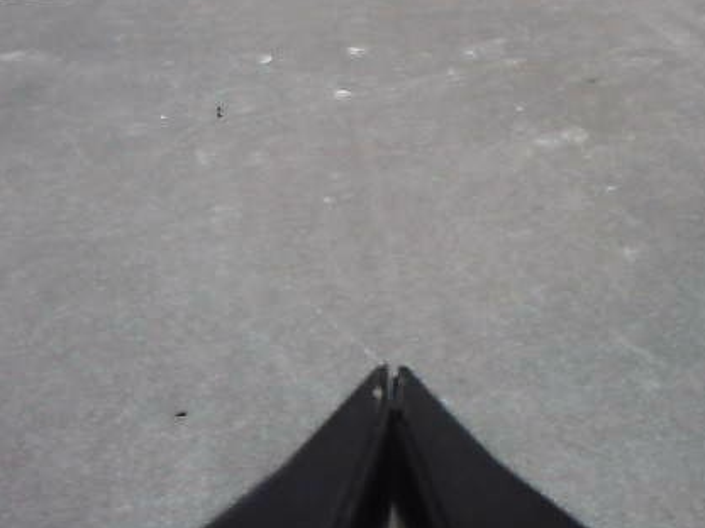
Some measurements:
Q1. is the surface at (538, 41) closer than 50 in to the camera
Reply YES or NO.
A1. YES.

Q2. The surface at (77, 258) — depth? Tell me briefly.
A2. Around 14.1 in.

Q3. Work out how far the surface at (595, 334) is from the camera's viewpoint. Tell me briefly.
A3. About 11.5 in.

Q4. What distance is the surface at (109, 315) from the camera at? Tell me briefly.
A4. 12.7 in or so.

Q5. In this image, which is closer: the surface at (166, 26) or the surface at (675, 83)? Answer in a sentence.
A5. The surface at (675, 83) is nearer the lens.

Q6. i need the depth for the surface at (463, 527)
Tell me briefly.
A6. 3.2 in.

